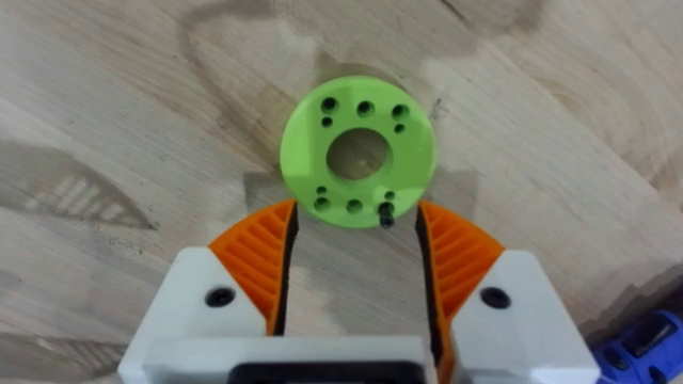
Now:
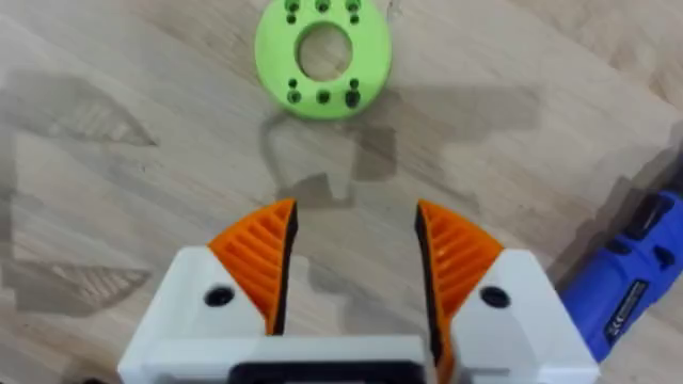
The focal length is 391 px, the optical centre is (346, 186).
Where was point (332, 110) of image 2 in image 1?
[362, 220]
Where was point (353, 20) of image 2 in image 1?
[398, 129]
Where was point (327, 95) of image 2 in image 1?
[358, 205]
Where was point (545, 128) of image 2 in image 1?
[572, 238]
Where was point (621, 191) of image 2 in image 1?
[627, 297]
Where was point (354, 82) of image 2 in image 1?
[390, 194]
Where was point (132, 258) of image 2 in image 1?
[126, 333]
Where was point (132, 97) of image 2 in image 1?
[129, 178]
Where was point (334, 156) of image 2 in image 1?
[354, 251]
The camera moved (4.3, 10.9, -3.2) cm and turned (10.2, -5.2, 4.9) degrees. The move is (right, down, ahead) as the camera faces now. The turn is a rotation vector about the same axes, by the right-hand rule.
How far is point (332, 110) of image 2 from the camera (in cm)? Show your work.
Same point in image 1: (362, 220)
Lens distortion: small
With the camera's turn undone = (362, 220) rotated by (-10.2, 5.2, -4.9) degrees = (405, 289)
Shift in y = 289 − 110 = 179 px
Pixels from centre = 289 − 186 = 103 px
Depth = (focal length × move down − pixels from centre × move ahead) / shift = (391 × 10.9 − 103 × (-3.2)) / 179 = (4261.9 − (-329.6)) / 179 = 4591.5 / 179 = 25.7 cm
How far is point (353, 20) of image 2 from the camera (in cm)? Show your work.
Same point in image 1: (398, 129)
Lens distortion: small
With the camera's turn undone = (398, 129) rotated by (-10.2, 5.2, -4.9) degrees = (432, 193)
Shift in y = 193 − 20 = 173 px
Pixels from centre = 193 − 186 = 7 px
Depth = (focal length × move down − pixels from centre × move ahead) / shift = (391 × 10.9 − 7 × (-3.2)) / 173 = (4261.9 − (-22.4)) / 173 = 4284.3 / 173 = 24.8 cm
